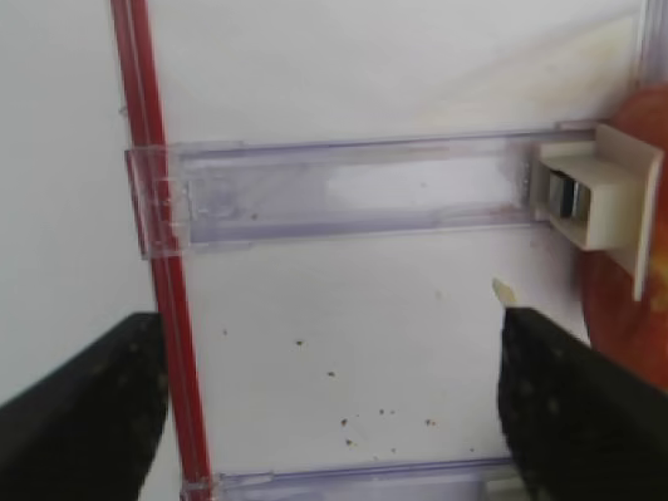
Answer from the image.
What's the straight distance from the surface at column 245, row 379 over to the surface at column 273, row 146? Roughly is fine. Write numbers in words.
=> Nine centimetres.
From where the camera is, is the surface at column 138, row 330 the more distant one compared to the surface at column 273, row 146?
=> No.
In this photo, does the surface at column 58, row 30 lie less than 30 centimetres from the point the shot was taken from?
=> Yes.
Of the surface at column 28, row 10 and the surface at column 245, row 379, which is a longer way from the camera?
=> The surface at column 245, row 379.
